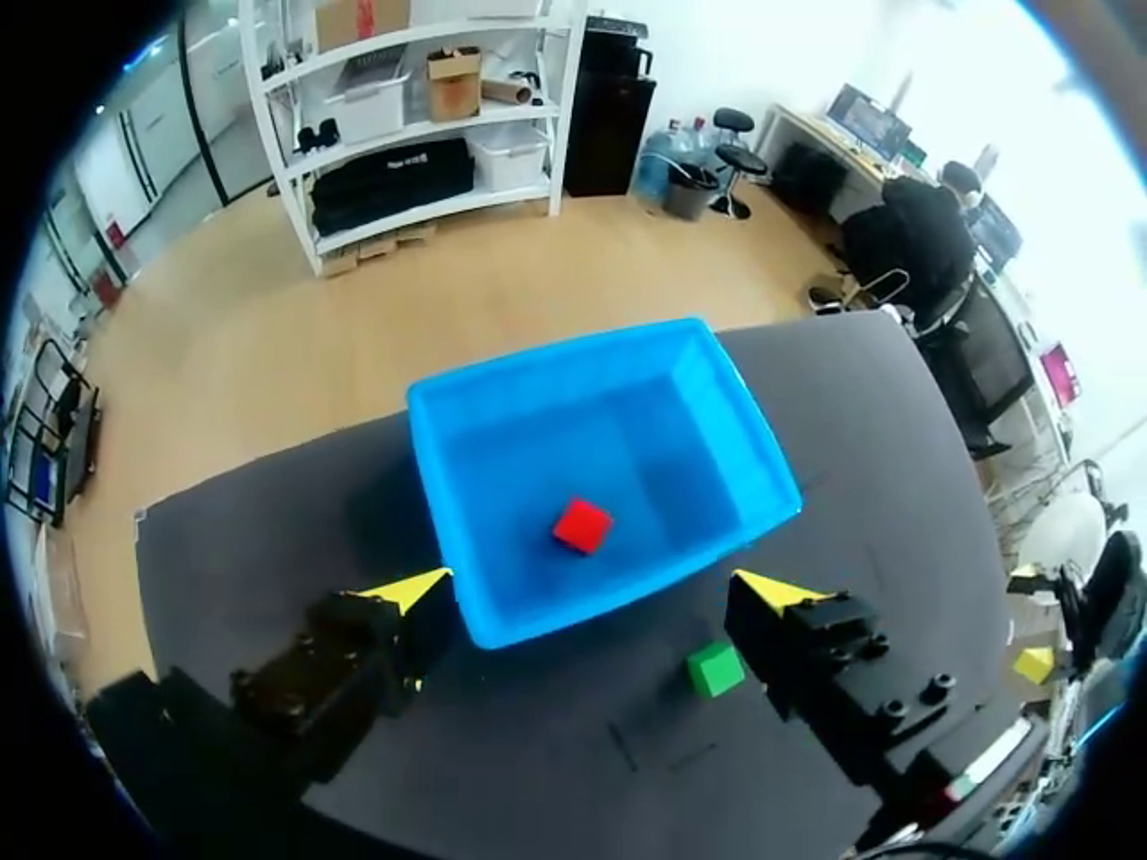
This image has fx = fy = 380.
> Would the red cube seen at x=583, y=527 go between two walls 12 millimetres apart?
No
> Which sits further from the lens, the red cube seen at x=583, y=527 or the blue plastic box?
blue plastic box
